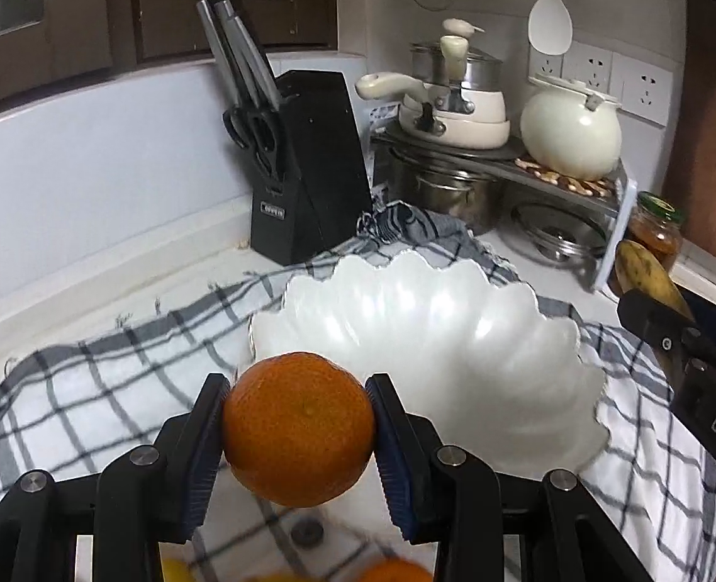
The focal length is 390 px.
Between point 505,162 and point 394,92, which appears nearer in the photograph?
point 394,92

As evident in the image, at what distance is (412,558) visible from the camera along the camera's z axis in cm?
20.9

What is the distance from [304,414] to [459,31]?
0.574 metres

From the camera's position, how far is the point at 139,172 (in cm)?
37.7

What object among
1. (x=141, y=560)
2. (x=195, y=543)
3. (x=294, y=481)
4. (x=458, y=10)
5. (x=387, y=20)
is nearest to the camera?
(x=141, y=560)

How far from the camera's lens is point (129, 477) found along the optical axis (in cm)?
5.9

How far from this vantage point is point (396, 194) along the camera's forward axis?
581 millimetres

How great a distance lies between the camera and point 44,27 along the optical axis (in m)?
0.225

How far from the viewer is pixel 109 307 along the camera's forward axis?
0.389 metres

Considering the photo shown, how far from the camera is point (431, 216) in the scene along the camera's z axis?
542 millimetres

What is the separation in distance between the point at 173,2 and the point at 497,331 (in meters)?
0.545

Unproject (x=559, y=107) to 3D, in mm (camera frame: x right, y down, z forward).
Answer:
(277, -237, 425)

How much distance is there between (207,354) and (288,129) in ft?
0.791

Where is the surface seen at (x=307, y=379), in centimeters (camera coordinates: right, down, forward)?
(-1.3, 2.3, 10.0)

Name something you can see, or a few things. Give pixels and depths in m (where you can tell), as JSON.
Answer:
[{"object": "checked cloth", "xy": [62, 397], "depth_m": 0.275}, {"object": "orange", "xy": [299, 428], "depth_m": 0.089}, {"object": "banana", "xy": [647, 275]}]

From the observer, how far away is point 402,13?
55.4cm

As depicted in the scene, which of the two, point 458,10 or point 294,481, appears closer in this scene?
point 294,481

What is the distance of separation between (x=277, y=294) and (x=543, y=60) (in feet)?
1.884
